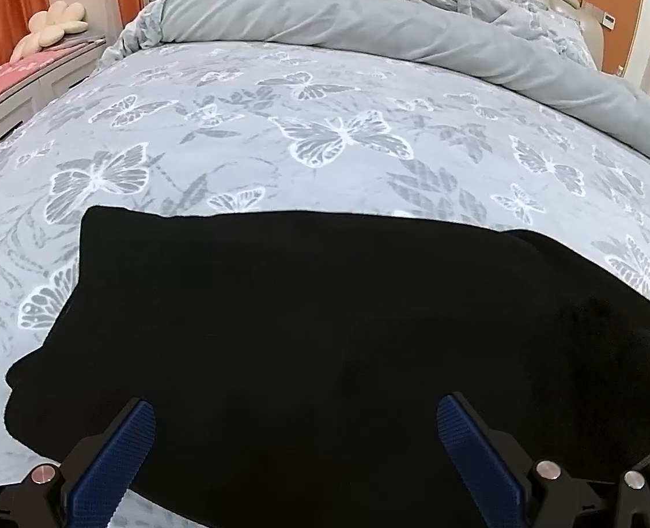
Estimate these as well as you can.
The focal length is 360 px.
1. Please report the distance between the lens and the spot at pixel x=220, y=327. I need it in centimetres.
18.1
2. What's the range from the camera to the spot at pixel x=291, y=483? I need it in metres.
0.133
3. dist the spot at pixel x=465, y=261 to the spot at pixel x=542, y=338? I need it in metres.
0.073
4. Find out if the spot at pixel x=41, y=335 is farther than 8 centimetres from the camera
yes
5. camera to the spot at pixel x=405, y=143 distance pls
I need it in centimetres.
39.3
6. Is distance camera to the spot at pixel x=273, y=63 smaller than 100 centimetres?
yes
